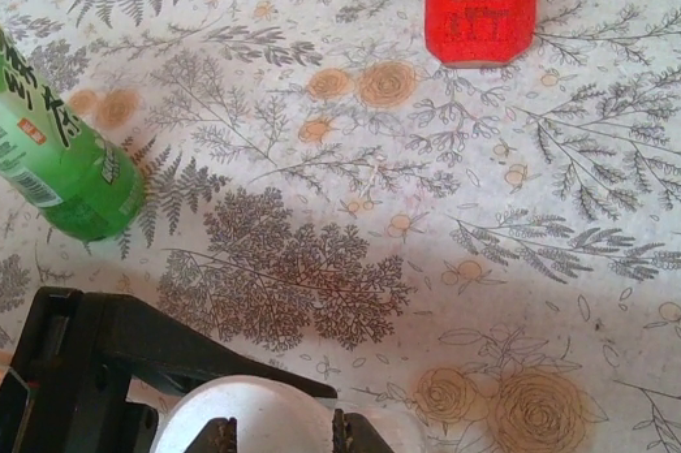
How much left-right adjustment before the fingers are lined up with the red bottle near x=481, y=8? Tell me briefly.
Just about 11 cm right.

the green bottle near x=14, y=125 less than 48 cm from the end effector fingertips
Yes

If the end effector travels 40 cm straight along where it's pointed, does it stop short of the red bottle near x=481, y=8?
No

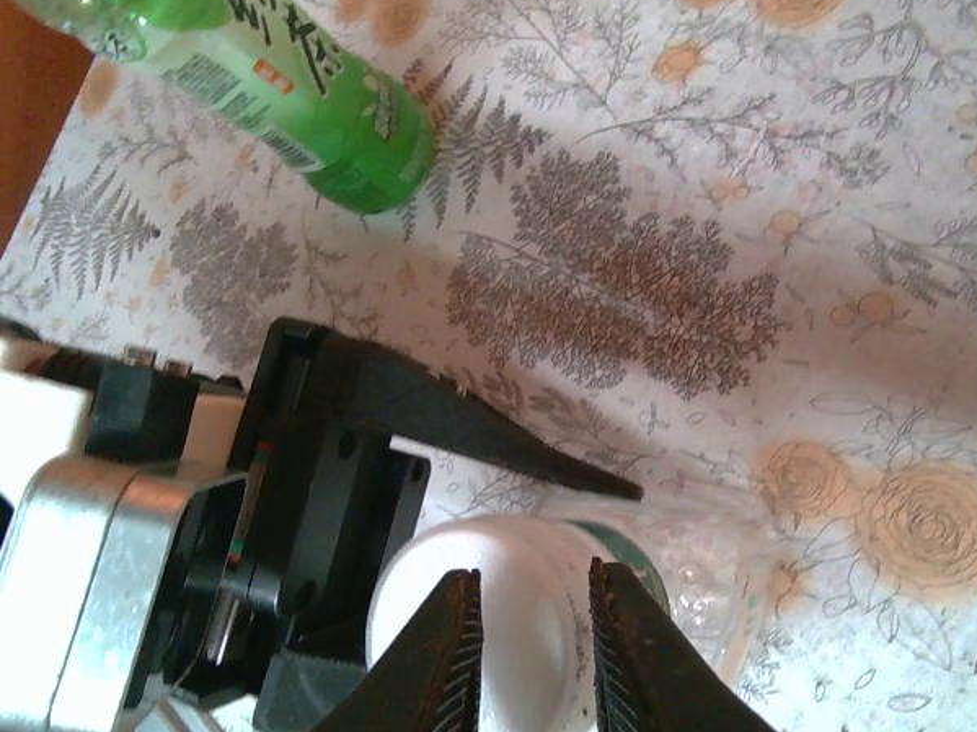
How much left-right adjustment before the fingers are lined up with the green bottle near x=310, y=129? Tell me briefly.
Just about 9 cm left.

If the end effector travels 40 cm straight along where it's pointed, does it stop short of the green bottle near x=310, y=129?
No

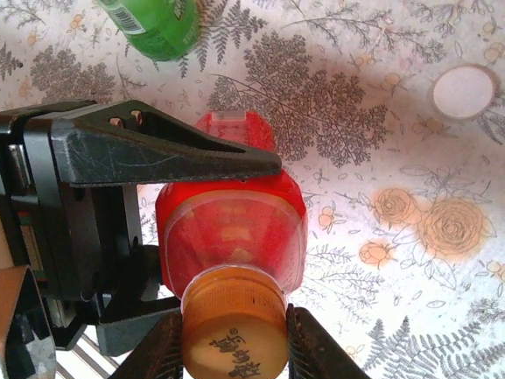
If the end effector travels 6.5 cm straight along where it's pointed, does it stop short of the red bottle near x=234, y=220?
No

